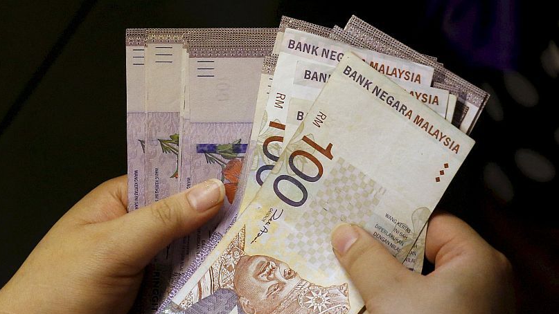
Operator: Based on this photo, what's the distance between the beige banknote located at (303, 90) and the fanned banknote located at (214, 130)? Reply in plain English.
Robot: The distance from the beige banknote located at (303, 90) to the fanned banknote located at (214, 130) is 1.6 inches.
